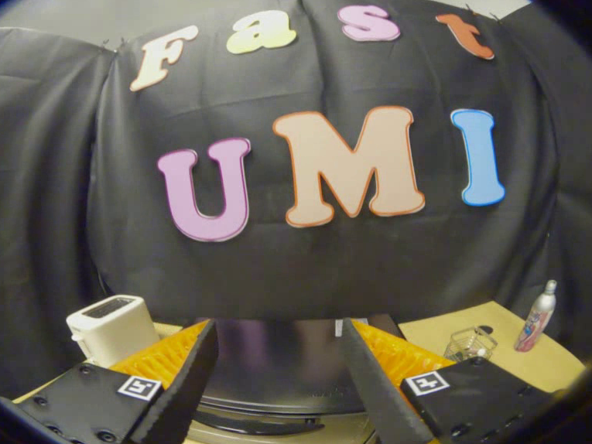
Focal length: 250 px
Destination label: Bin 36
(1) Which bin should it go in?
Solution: It should go in bin 36.
(2) Can you estimate how far the point at [163, 220] is from the white pop-up toaster at [112, 329]? Reply in plain English.
Solution: It comes to 16.5 inches.
(3) whats closer to the camera the point at [363, 56] or the point at [173, 118]
Reply in plain English.
Solution: That would be the point at [363, 56].
(4) Find the depth of the white pop-up toaster at [112, 329]. Reply in plain English.
Solution: Roughly 15.7 inches from the viewpoint.
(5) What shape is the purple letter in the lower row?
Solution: It is shaped like a capital U.
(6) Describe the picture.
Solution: A gripper with two fingers faces a black curtain with colorful letters reading "Fast UMI", with a white toaster, a dark appliance, a wire basket and a spray can below.
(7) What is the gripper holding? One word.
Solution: Nothing
